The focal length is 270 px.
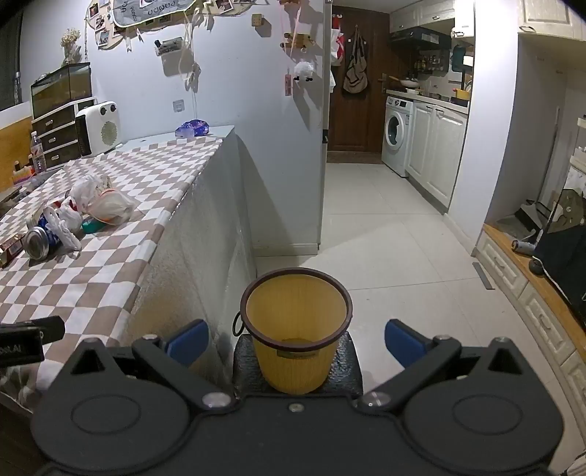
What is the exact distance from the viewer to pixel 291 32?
2.983ft

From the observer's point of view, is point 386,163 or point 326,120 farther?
point 386,163

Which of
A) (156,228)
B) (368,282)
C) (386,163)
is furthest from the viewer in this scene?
(386,163)

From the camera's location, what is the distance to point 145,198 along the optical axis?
0.493 meters

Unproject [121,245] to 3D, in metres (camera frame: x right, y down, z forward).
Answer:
(-0.273, -0.013, 0.355)

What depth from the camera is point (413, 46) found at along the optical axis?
92.92 inches

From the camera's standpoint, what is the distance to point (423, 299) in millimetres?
1328

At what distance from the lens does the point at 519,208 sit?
4.623 feet

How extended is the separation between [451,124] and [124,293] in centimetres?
225.1

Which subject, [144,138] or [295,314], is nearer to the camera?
[295,314]

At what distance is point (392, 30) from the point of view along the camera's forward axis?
234.9 centimetres

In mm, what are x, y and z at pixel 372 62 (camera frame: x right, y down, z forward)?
(907, -2374, 2675)

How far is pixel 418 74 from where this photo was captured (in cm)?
269.4

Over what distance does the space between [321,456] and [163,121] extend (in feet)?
4.740

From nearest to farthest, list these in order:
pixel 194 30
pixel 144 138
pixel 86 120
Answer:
pixel 86 120 → pixel 194 30 → pixel 144 138

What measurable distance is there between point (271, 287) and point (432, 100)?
2.210 meters

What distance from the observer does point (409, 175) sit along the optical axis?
2.691 meters

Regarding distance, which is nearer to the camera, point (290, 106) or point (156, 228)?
point (156, 228)

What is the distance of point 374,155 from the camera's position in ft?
10.799

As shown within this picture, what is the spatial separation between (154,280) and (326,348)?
383 millimetres

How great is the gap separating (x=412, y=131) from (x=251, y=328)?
8.482ft

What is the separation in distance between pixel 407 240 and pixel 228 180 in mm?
1299

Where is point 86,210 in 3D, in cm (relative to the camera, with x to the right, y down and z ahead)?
(-39.0, -8.0, 38.5)
